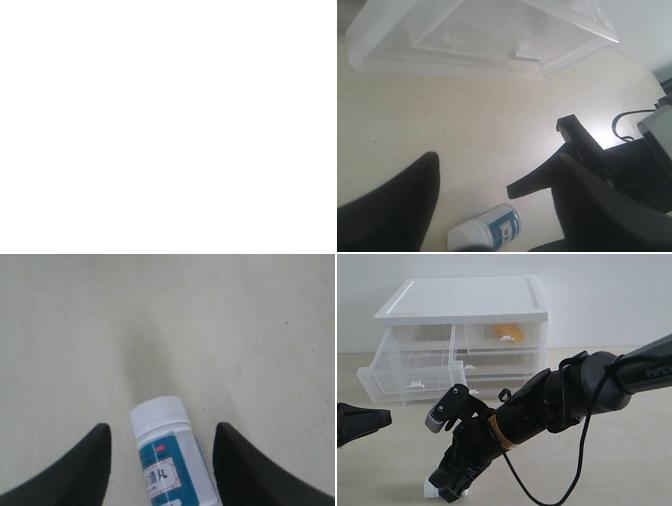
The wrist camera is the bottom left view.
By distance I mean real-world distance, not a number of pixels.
Between pixel <95, 381> and pixel <92, 471>, the distance is 137 millimetres.
Pixel <160, 358> and pixel <23, 392> are 118 millimetres apart.
As far as I can tell, pixel <95, 381> is 219 millimetres from the camera.
Pixel <324, 302> and pixel <276, 391> are 88 millimetres apart.
As far as I can tell, pixel <160, 358> is 218 millimetres from the camera.
